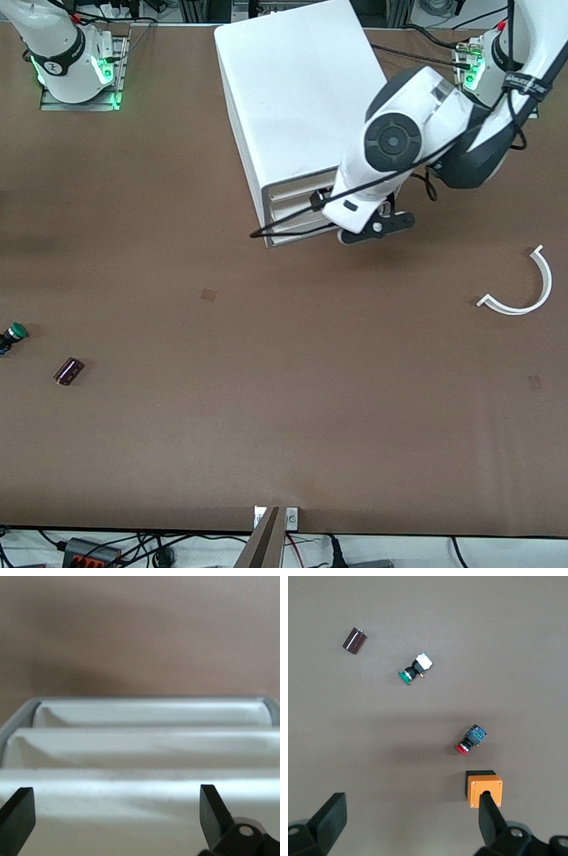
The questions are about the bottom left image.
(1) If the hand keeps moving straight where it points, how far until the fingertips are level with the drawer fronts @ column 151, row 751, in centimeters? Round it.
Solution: ~9cm
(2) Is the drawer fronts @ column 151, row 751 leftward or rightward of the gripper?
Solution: right
